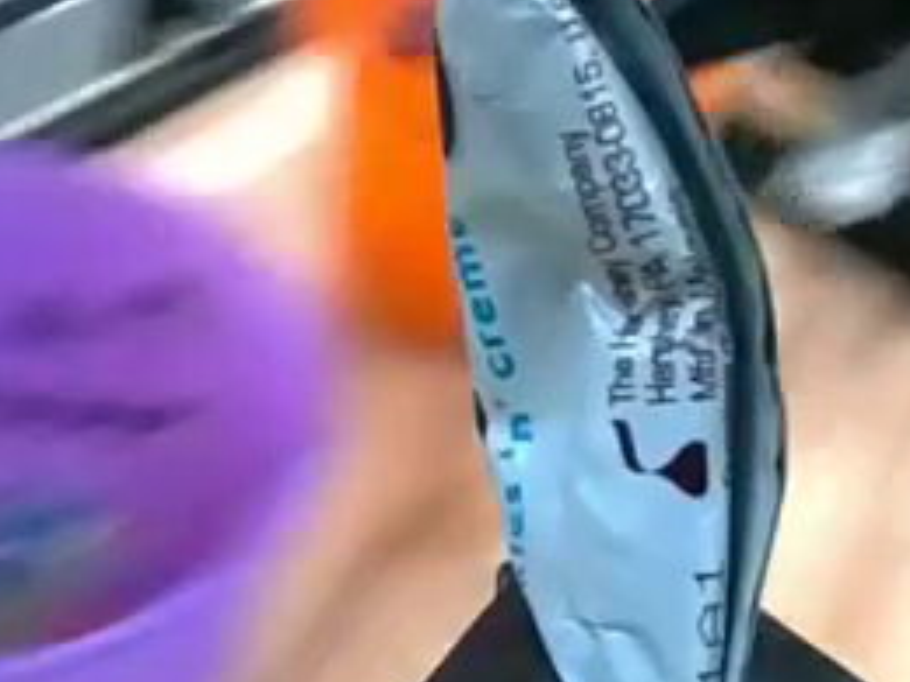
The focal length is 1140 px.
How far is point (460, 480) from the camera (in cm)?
47.8
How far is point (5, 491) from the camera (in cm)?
39.6
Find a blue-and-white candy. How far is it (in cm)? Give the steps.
Pixel: (603, 375)
Endpoints: (481, 402), (775, 353)
Size in the image = sqrt((775 - 481)^2 + (402 - 353)^2) = 298 px
Physical size: about 2.2 cm
Depth = focal length * physical size / size in the image = 1140 * 2.2 / 298 = 8.4 cm
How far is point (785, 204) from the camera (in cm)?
67.5
